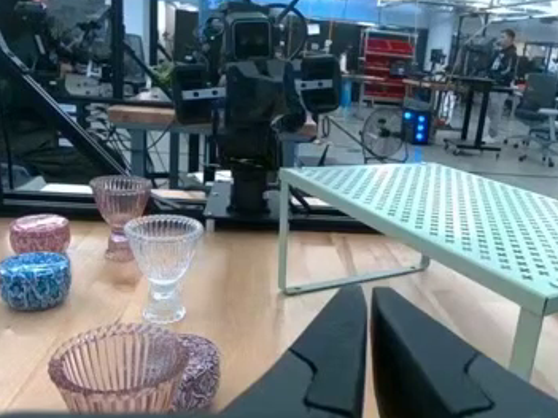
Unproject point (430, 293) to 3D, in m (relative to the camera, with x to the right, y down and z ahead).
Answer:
(0.173, 0.096, 0.575)

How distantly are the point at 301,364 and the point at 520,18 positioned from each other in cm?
558.0

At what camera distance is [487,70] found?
4.832 meters

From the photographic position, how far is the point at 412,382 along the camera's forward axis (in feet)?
0.239

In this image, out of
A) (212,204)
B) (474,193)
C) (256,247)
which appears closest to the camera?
(474,193)

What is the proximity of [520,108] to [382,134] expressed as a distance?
4.431ft

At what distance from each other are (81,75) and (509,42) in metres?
4.008

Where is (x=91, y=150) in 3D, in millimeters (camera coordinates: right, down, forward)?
(-254, -80, 728)

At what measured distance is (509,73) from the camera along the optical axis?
476.8 cm

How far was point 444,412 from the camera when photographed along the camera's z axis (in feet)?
0.198

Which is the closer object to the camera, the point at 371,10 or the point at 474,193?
the point at 474,193

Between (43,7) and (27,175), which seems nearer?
(27,175)

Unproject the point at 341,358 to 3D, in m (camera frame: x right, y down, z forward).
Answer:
(0.009, 0.021, 0.072)

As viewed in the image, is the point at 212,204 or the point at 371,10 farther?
the point at 371,10

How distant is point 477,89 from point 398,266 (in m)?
4.735

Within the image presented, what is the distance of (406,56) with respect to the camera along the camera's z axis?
15.946ft

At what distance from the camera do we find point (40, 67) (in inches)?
79.22

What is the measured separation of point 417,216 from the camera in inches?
15.49

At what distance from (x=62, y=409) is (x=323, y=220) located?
1.548 ft

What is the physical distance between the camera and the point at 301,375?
0.218 ft

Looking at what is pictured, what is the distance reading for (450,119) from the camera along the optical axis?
5108 millimetres

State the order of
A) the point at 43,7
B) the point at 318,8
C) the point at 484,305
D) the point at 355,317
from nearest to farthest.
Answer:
the point at 355,317 < the point at 484,305 < the point at 43,7 < the point at 318,8

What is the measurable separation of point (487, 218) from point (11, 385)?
0.379 m
